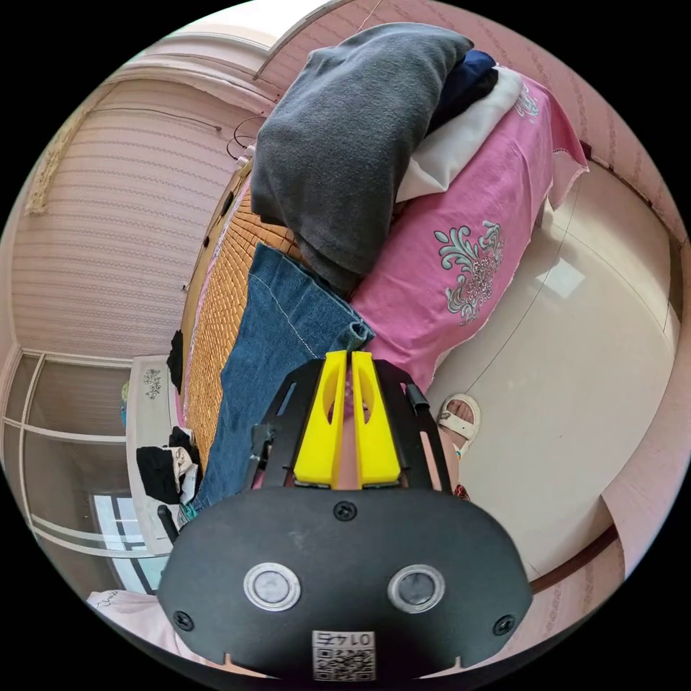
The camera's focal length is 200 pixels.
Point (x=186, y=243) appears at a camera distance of 1.48 m.
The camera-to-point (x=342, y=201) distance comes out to 0.15 m.
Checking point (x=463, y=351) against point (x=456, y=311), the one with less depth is point (x=456, y=311).
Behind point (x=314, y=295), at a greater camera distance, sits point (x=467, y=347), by 0.35 m.
